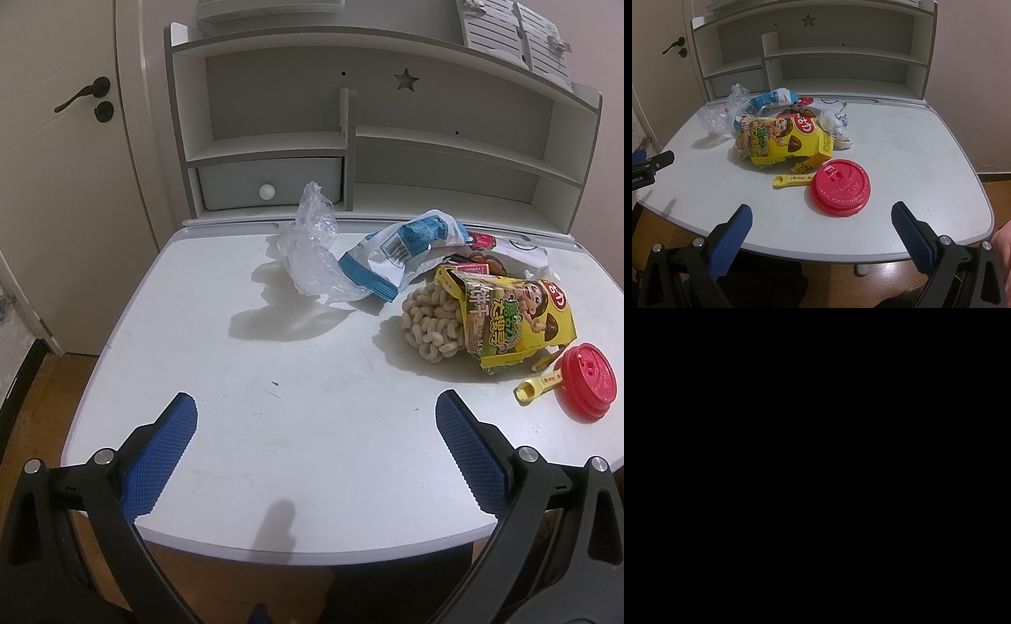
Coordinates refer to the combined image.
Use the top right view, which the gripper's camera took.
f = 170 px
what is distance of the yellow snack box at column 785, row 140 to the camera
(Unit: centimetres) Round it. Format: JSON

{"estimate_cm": 24}

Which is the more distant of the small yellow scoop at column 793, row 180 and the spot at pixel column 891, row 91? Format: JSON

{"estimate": "spot at pixel column 891, row 91"}

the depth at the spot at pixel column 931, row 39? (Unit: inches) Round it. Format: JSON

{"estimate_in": 13}

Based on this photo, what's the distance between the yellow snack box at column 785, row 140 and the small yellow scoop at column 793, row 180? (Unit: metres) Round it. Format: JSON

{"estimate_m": 0.06}

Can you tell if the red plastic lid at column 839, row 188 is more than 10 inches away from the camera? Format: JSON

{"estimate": false}

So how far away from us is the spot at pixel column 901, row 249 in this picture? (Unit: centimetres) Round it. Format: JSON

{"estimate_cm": 17}

